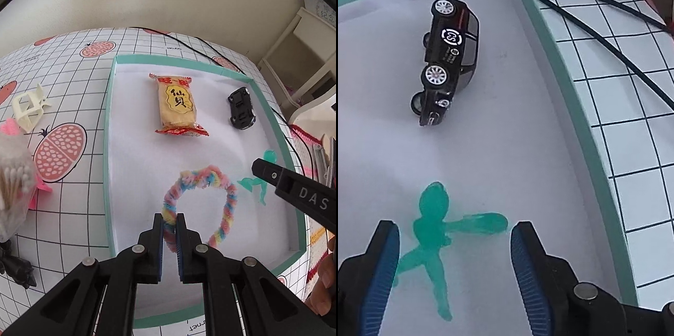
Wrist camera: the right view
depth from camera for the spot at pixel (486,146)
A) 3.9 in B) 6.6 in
B
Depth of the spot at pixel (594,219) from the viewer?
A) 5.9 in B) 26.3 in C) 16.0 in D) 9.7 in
A
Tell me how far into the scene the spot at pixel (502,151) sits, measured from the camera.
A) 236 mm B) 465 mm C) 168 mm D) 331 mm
C
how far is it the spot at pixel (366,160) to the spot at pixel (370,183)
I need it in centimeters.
1.3 cm
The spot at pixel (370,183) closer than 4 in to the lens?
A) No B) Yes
A
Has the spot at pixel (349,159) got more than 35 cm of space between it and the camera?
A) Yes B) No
B
